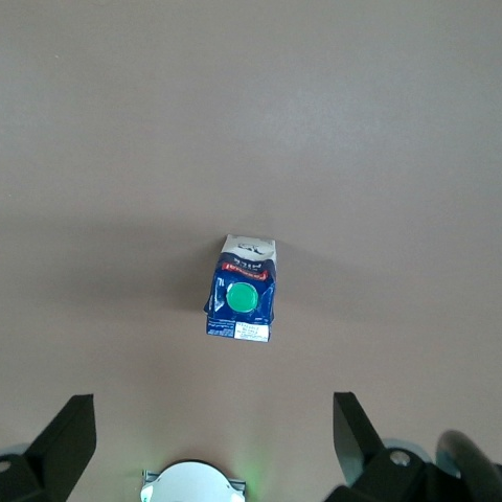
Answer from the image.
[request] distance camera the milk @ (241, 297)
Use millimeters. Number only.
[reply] 445
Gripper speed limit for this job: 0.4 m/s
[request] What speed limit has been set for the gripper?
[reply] The gripper speed limit is 0.4 m/s.
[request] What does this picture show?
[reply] It shows a small drink carton alone on a plain surface, seen from a camera mounted by a black gripper.
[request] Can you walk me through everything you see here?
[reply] A blue and white carton with a green round cap sits on a plain greyish-beige surface, casting soft shadows to either side. Black gripper parts show at the lower left and lower right corners. A white rounded piece pokes in at the bottom edge, with a faint green glow beside it.
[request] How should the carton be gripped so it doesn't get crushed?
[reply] Gently, by its two sides.
